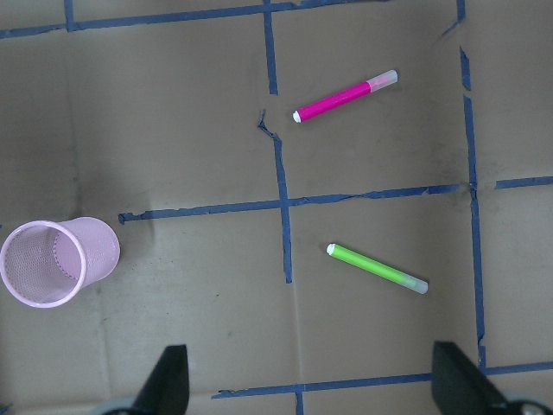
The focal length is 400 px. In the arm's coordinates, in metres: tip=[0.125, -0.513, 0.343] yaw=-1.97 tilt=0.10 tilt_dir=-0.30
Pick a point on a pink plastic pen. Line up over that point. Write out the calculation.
Pink plastic pen: pixel (389, 78)
Going straight down, the gripper lands at: (291, 254)
Gap right in the picture: about 0.121 m
Gap up in the picture: about 0.214 m
Picture right, in the arm's axes = (cos(yaw), sin(yaw)) = (cos(-1.97), sin(-1.97)) = (-0.389, -0.921)
Picture up, in the arm's axes = (-sin(yaw), cos(yaw)) = (0.921, -0.389)
Move = gap right * picture right + gap up * picture up = 0.121 * (-0.389, -0.921) + 0.214 * (0.921, -0.389) = (0.150, -0.195) m
Target = tip + move = (0.125, -0.513) + (0.150, -0.195) = (0.275, -0.708) m
Length of the move = sqrt(0.150^2 + (-0.195)^2) = 0.246 m
Lined up before the move (within 0.02 m)? 0.246 >= 0.02, so no
